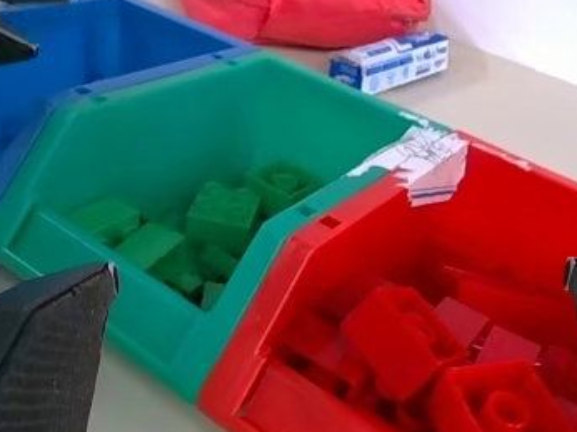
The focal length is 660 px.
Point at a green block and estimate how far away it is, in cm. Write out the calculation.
Position in the image: (109, 217)
Edge pixels: (87, 204), (130, 233)
Apparent size = sqrt((130 - 87)^2 + (233 - 204)^2) = 52 px
Actual size: about 2.3 cm
Distance from the camera = focal length * actual size / apparent size = 660 * 2.3 / 52 = 29.2 cm
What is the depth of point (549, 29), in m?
0.663
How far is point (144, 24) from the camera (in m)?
0.388
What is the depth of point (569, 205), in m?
0.287
